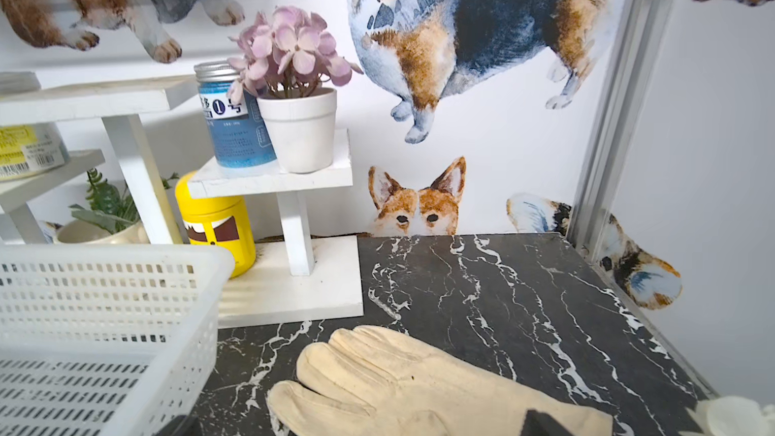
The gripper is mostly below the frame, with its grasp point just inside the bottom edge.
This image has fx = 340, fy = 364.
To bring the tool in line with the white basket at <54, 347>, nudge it left.
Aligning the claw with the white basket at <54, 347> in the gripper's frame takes 325 mm to the left and 170 mm down.
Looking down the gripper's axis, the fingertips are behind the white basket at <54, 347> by 206 mm.
